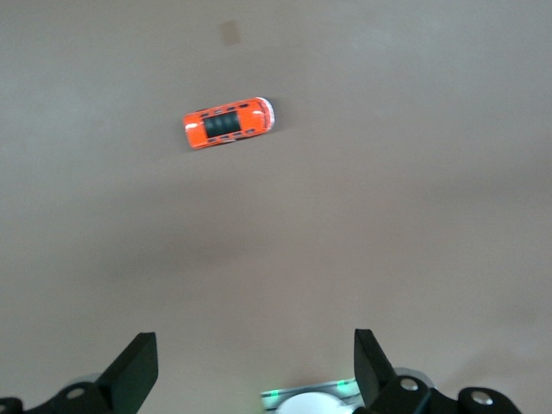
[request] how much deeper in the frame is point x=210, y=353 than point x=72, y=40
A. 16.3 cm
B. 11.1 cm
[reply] A
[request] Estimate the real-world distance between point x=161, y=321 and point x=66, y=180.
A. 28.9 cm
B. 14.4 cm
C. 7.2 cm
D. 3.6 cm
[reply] A
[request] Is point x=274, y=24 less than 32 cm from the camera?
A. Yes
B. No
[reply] B
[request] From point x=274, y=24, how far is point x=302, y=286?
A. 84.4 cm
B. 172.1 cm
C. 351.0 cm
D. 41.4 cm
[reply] D
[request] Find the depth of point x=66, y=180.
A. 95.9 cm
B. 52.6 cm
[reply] B
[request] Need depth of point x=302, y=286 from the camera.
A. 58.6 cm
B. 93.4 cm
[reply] A
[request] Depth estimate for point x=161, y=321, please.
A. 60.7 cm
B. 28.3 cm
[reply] A
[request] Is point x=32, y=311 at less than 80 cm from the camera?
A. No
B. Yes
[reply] B
